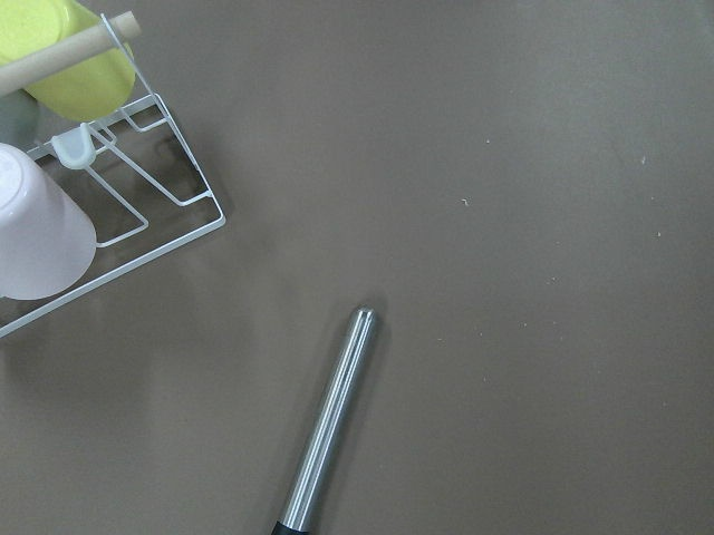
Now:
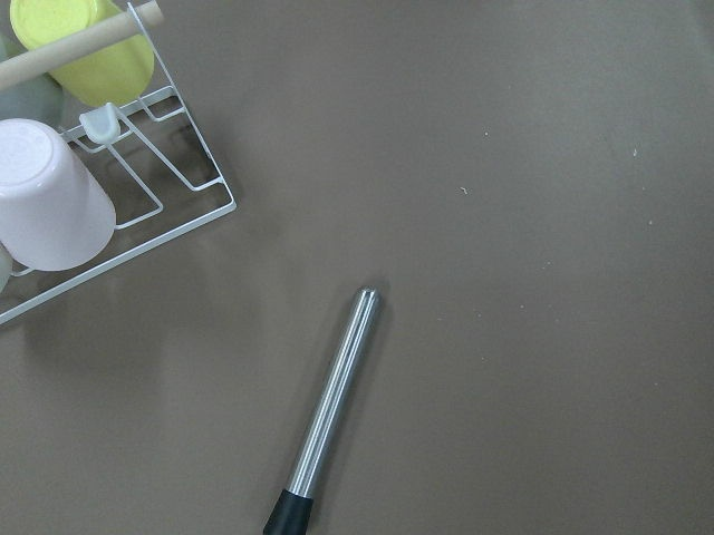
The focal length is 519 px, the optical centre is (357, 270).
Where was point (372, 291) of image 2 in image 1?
[368, 311]
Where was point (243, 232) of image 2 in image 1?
[234, 248]
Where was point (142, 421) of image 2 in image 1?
[129, 450]
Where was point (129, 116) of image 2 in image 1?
[111, 126]
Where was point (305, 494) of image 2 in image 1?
[299, 527]
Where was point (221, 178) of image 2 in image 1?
[209, 192]
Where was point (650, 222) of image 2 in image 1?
[659, 234]
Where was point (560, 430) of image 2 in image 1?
[565, 454]
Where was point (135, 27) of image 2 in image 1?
[110, 41]
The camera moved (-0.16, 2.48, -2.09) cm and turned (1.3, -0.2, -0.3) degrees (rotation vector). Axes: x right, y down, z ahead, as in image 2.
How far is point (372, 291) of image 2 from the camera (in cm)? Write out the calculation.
Match in image 1: (368, 311)
Lens distortion: small
Without the rotation = (368, 311) rotated by (-1.3, 0.2, 0.3) degrees = (370, 323)
Parallax in y = 323 - 291 = 32 px
Pixels from centre = 323 - 270 = 53 px
Depth = (focal length × move down - pixels from centre × move ahead) / parallax = (519 × 2.48 - 53 × (-2.09)) / 32 = (1287.12 - (-110.77)) / 32 = 1397.89 / 32 = 43.7 cm
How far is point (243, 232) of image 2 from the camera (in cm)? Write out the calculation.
Match in image 1: (234, 248)
Lens distortion: small
Without the rotation = (234, 248) rotated by (-1.3, 0.2, 0.3) degrees = (236, 259)
Parallax in y = 259 - 232 = 27 px
Pixels from centre = 259 - 270 = -11 px
Depth = (focal length × move down - pixels from centre × move ahead) / parallax = (519 × 2.48 - (-11) × (-2.09)) / 27 = (1287.12 - 22.99) / 27 = 1264.13 / 27 = 46.8 cm
